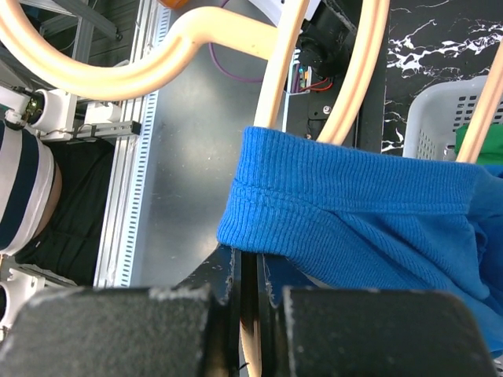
Q1. Trimming one side off the image so that the part of the plain blue garment at (360, 219) is cut out, which side goes, the right or left?
a: right
b: left
A1. a

Q2. If an object sitting exactly at the photo's centre swapped places with the white basket at (442, 107), which way would the white basket at (442, 107) move, left or right?
a: left
b: right
A2. a

Q3. If the white basket at (442, 107) gets towed away from the middle of the image, which side goes last, right or left?
a: right
b: left
A3. b

